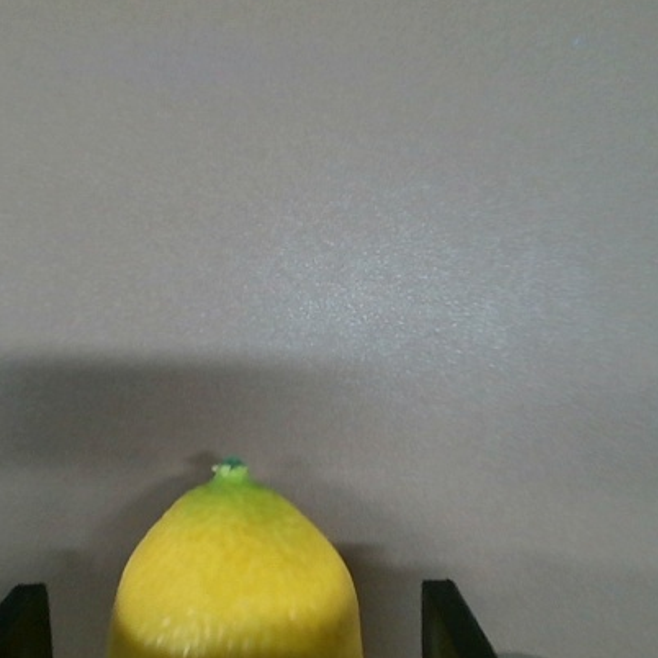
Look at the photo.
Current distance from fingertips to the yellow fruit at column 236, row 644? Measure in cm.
4.0 centimetres
